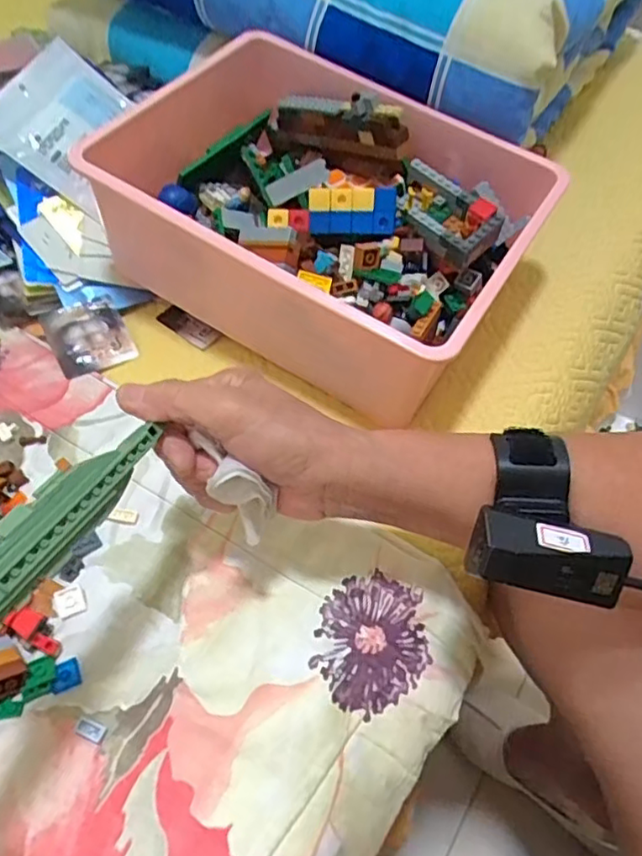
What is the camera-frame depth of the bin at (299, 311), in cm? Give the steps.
Edge pixels: (91, 135), (463, 349)
Physical span across the view ≈ 35.3 cm
Span in pixels = √((463 − 91)² + (349 − 135)²) = 429 px
Focal length ≈ 620 px
Distance = focal length × physical span / span in pixels = 620 × 35.3 / 429 = 51.0 cm
